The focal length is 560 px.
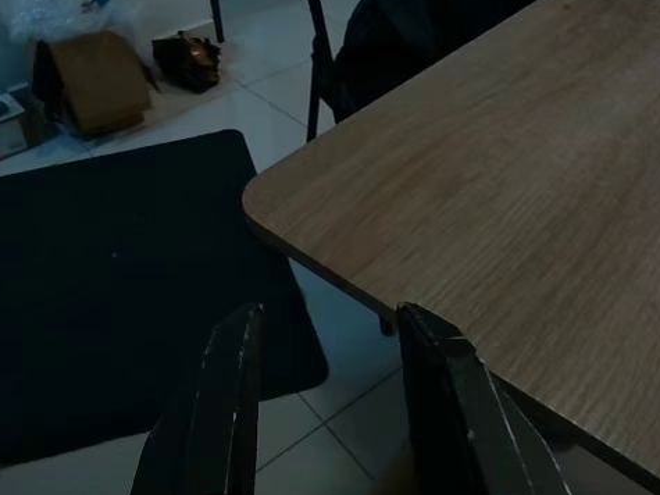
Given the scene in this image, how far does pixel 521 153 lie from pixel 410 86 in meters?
0.10

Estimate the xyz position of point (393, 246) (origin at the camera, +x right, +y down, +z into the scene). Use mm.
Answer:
(30, 0, 263)

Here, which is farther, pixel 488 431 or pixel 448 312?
pixel 448 312

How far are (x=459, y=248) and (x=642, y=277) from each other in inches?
2.96

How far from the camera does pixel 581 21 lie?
44.1 centimetres

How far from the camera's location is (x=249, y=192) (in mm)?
297

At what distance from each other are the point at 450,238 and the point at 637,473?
118 mm

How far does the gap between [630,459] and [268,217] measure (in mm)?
180

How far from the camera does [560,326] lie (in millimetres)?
226

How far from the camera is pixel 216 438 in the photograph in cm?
7.0

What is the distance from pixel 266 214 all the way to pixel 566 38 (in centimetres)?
27.8

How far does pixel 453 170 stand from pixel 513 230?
5.3cm

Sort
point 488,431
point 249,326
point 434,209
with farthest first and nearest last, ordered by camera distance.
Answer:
point 434,209 → point 249,326 → point 488,431

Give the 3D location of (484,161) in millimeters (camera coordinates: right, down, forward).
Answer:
(83, -46, 309)

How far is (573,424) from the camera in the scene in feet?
0.64

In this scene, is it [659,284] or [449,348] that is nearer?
[449,348]

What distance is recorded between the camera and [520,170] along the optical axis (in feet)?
0.99

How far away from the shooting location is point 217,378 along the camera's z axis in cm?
8.2

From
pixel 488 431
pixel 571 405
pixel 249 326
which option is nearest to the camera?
pixel 488 431

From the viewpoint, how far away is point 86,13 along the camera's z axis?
1411 mm

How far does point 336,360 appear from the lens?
105.8 cm

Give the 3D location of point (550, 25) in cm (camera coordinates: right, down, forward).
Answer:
(16.6, -16.6, 43.7)
